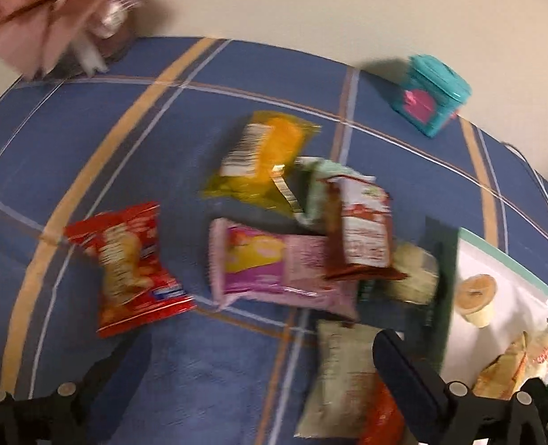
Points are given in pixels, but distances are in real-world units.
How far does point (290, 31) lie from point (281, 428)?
47.5 cm

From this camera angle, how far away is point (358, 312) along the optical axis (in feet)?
0.638

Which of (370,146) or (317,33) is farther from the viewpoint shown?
(317,33)

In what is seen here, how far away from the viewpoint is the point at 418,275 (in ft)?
0.634

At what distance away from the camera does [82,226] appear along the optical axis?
0.504ft

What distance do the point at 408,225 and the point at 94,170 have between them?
1.010ft

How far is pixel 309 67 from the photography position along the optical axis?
1.120 ft

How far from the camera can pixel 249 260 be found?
0.168m

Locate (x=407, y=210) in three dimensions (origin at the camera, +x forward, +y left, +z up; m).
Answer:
(0.244, -0.130, 0.014)

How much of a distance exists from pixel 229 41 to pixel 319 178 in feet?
1.022

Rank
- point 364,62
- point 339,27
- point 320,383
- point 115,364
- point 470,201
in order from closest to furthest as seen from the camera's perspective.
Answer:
point 115,364
point 320,383
point 470,201
point 339,27
point 364,62

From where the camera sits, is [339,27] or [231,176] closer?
[231,176]

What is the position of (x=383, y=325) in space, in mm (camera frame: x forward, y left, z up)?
(191, -87, -79)

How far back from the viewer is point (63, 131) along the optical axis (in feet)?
0.814

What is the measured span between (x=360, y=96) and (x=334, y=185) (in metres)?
0.212

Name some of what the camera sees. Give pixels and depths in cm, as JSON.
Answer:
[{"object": "blue plaid cloth", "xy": [171, 393], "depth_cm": 15.1}]

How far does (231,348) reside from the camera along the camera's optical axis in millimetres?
172

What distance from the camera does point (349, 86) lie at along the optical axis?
33.1cm
